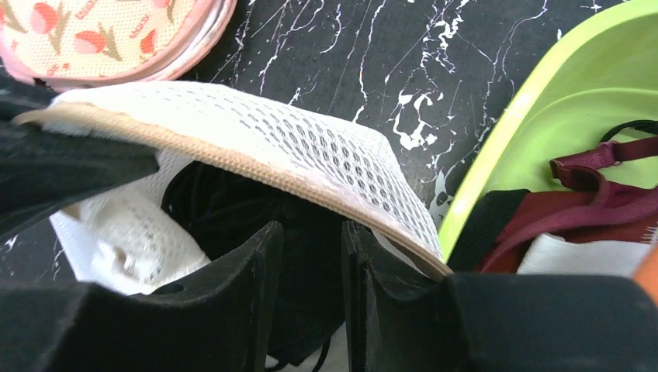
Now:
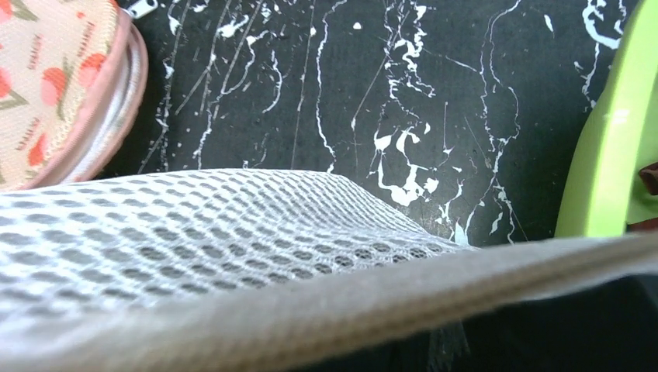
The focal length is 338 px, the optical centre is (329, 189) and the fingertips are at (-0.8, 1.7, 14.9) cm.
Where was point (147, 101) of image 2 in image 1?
[231, 22]
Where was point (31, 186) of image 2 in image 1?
[142, 68]
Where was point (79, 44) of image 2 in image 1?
out of view
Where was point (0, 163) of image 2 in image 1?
[117, 44]
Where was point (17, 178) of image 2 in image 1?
[131, 59]
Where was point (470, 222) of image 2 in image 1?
[450, 172]
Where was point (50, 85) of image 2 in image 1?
out of view
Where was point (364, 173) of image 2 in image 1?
[384, 119]
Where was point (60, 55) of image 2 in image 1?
out of view
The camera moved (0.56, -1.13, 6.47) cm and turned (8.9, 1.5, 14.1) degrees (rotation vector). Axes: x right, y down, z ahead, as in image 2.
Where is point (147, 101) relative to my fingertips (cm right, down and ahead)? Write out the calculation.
In image 1: (231, 22)
Lens distortion: small
With the camera's turn undone = (231, 22) rotated by (-8.9, -1.5, -14.1) degrees = (197, 109)
Shift in x = 197 − 147 = 50 px
Pixels from centre = 197 − 329 = -132 px
Depth = (focal length × move right − pixels from centre × move ahead) / shift = (338 × 0.56 − (-132) × 6.47) / 50 = (189.28 − (-854.04)) / 50 = 1043.32 / 50 = 20.9 cm
Right of the camera ≈ -11.5 cm
Down from the camera ≈ -5.5 cm
Offset = (right, down, depth) − fingertips = (-11.5, -5.5, 20.9) − (-0.8, 1.7, 14.9) = (-10.7, -7.2, 6.0) cm
Between the fingers? no
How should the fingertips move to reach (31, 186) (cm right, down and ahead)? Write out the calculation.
In image 1: (142, 68)
Lens distortion: small
With the camera's turn undone = (142, 68) rotated by (-8.9, -1.5, -14.1) degrees = (119, 171)
Shift in x = 119 − 31 = 88 px
Pixels from centre = 119 − 329 = -210 px
Depth = (focal length × move right − pixels from centre × move ahead) / shift = (338 × 0.56 − (-210) × 6.47) / 88 = (189.28 − (-1358.7)) / 88 = 1547.98 / 88 = 17.6 cm
Right of the camera ≈ -15.8 cm
Down from the camera ≈ -0.2 cm
Offset = (right, down, depth) − fingertips = (-15.8, -0.2, 17.6) − (-0.8, 1.7, 14.9) = (-15.0, -1.9, 2.7) cm
Between the fingers? no
